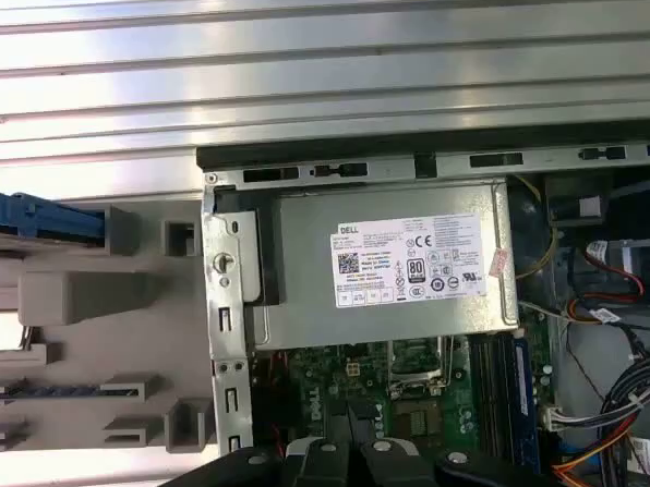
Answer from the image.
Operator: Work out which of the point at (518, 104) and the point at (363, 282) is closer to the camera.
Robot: point at (363, 282)
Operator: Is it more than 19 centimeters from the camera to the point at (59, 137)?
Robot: Yes
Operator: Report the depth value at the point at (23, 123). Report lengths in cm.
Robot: 37.7
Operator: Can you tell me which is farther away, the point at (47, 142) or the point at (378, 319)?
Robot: point at (47, 142)
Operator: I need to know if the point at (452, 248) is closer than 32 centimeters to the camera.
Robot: Yes
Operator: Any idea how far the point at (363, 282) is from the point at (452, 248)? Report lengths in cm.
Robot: 4.8
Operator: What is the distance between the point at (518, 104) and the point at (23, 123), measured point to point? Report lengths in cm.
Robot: 44.1
